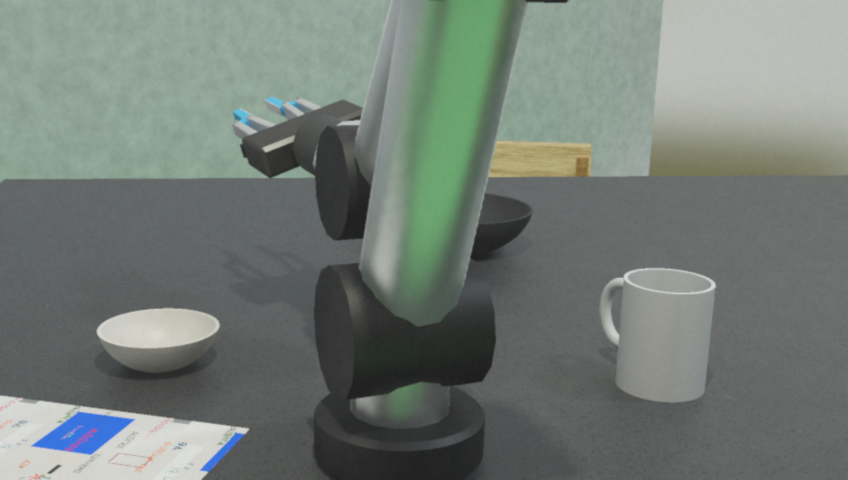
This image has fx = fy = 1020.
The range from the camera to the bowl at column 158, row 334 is 35.2 inches.
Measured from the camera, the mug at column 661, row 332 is 31.5 inches away.
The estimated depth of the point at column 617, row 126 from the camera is 226.4 inches.
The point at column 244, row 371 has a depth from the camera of 33.4 inches.
